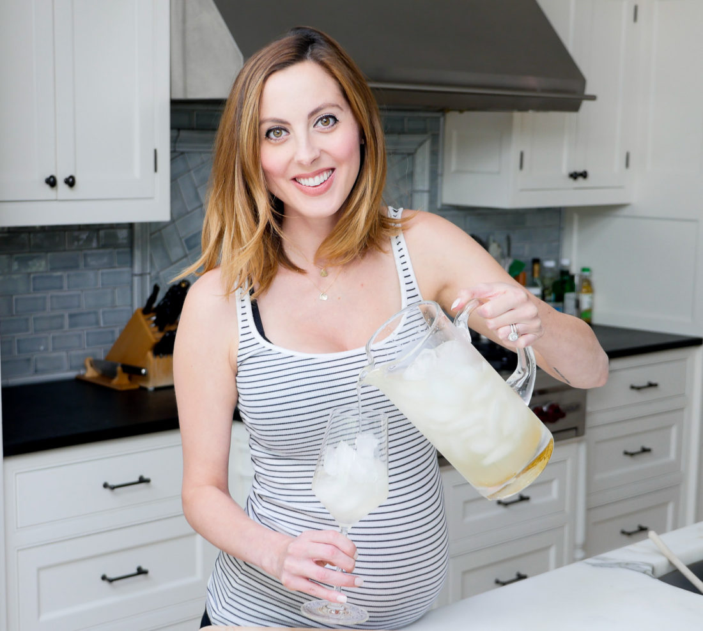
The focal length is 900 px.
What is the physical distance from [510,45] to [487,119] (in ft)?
1.39

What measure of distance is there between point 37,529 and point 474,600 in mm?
1263

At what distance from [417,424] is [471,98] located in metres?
1.78

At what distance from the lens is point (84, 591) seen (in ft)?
7.19

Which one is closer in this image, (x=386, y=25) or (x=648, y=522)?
(x=386, y=25)

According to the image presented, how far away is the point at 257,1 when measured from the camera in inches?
91.7

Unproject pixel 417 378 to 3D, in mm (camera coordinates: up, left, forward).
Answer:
(-70, -74, 1005)

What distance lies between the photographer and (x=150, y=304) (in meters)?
2.61

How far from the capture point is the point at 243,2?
2301 millimetres

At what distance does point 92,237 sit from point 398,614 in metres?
1.75

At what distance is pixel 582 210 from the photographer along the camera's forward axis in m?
3.76

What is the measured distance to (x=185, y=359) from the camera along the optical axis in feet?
4.41

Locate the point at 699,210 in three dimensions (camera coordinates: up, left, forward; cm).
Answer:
(38, -127, 330)

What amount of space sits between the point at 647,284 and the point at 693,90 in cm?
74

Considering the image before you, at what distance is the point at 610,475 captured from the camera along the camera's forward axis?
317cm

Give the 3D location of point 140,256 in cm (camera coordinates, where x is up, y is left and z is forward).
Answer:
(18, 64, 275)

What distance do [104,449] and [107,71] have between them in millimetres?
945

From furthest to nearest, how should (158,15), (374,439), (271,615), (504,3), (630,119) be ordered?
(630,119) > (504,3) > (158,15) > (271,615) > (374,439)

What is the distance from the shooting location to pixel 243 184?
53.9 inches

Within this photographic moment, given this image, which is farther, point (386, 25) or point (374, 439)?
point (386, 25)

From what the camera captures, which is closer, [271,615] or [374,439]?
[374,439]

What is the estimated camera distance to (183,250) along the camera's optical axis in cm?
284

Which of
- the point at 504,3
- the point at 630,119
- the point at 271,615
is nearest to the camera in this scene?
the point at 271,615
